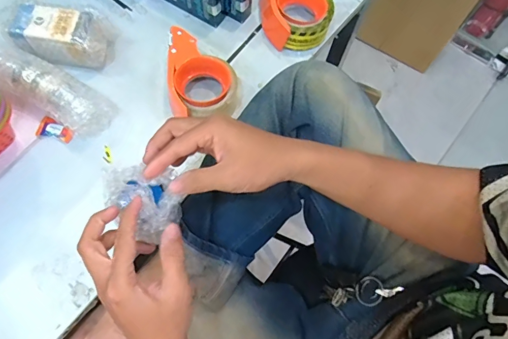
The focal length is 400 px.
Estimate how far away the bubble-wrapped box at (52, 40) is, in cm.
61.6
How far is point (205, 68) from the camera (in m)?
0.565
